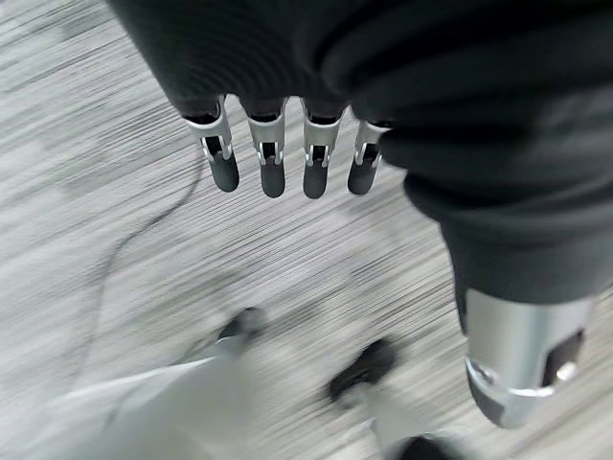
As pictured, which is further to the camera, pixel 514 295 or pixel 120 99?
pixel 120 99

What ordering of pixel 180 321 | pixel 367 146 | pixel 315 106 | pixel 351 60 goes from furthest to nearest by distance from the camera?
1. pixel 180 321
2. pixel 367 146
3. pixel 315 106
4. pixel 351 60

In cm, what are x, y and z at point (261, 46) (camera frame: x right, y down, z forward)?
(-1.2, -4.8, 7.2)

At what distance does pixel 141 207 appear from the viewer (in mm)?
643

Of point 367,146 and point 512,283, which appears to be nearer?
point 512,283

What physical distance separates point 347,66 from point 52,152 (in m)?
0.827

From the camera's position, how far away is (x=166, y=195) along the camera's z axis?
64.4 centimetres

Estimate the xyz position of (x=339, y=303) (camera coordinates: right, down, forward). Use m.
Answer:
(0.059, 0.124, 0.661)

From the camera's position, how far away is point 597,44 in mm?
43

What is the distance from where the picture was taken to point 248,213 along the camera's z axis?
646 millimetres

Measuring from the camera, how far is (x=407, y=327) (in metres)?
0.673

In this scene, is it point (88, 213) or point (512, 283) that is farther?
point (88, 213)

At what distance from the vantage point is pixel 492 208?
0.065m

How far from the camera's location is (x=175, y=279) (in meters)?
0.640

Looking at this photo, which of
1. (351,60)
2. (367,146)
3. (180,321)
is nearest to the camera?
(351,60)

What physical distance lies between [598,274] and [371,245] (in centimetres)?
59.6

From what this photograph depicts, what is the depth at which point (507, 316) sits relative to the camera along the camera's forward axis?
0.083 metres

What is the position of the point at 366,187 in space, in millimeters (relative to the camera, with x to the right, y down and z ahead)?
(35, -39, 192)

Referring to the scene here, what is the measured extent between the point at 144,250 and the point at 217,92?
0.643m

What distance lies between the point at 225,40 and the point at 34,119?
848mm

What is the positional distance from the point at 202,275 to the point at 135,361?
0.730 ft

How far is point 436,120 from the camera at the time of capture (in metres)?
0.064

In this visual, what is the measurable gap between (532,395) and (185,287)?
64.5 centimetres
